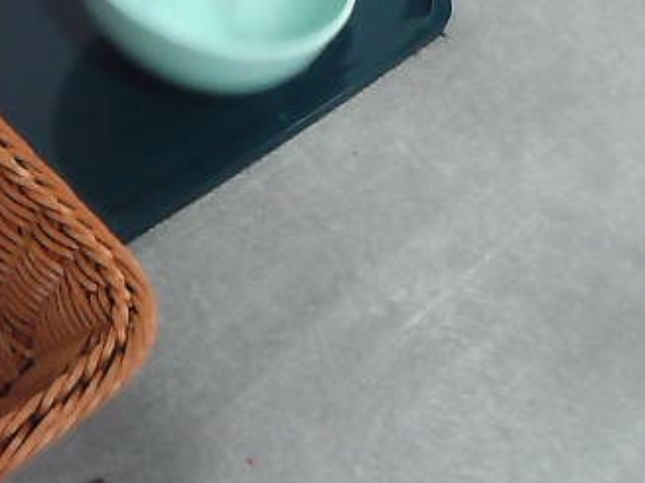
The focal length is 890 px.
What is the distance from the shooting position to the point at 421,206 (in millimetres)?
440

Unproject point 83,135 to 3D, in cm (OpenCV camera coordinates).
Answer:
(-10.3, -4.6, 40.5)

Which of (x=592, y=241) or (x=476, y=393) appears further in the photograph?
(x=592, y=241)

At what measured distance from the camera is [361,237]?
42.2 cm

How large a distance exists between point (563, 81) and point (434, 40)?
0.079 meters

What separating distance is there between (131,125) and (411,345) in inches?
6.29

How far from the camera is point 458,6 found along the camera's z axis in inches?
20.21

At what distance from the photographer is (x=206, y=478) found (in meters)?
0.351

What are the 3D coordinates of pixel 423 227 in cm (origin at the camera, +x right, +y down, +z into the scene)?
(4.9, -0.7, 43.4)

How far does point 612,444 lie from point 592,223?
0.396ft

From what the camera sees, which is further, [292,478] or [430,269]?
[430,269]

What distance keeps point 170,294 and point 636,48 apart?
1.086ft

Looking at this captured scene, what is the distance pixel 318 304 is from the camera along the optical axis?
39.9 centimetres

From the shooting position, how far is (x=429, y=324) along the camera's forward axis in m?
0.409

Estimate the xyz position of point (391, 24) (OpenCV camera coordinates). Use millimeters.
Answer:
(38, -117, 488)

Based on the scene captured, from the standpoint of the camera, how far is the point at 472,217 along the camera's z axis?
0.445m

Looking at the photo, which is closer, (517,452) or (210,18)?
(517,452)

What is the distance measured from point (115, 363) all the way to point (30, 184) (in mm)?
70

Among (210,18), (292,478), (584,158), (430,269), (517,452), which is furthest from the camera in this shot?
(584,158)

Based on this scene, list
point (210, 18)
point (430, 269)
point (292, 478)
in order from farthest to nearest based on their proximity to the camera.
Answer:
point (210, 18) > point (430, 269) > point (292, 478)

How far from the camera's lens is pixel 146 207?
39.5 cm

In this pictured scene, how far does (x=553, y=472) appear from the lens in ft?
1.282

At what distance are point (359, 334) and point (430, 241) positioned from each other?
6.5 centimetres
